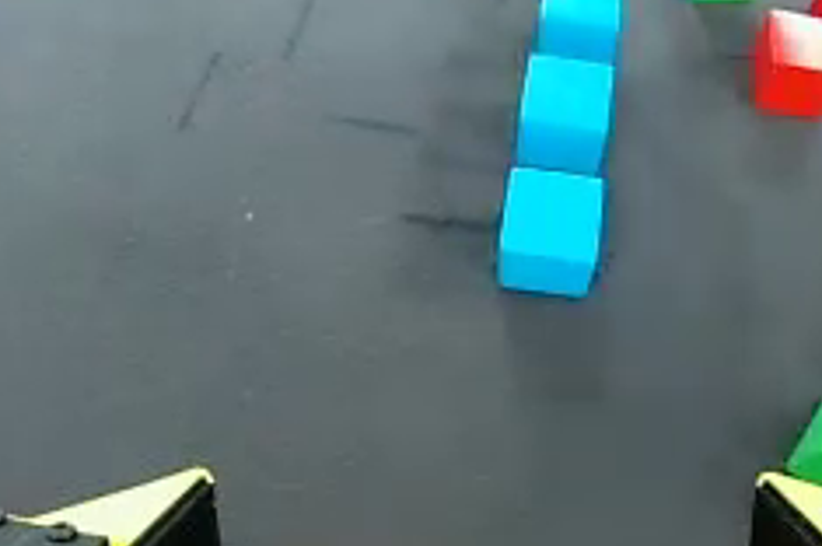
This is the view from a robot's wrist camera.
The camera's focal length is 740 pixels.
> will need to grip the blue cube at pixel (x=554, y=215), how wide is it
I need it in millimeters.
31
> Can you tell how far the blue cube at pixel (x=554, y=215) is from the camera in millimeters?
229
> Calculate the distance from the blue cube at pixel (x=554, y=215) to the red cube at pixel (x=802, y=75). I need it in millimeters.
120
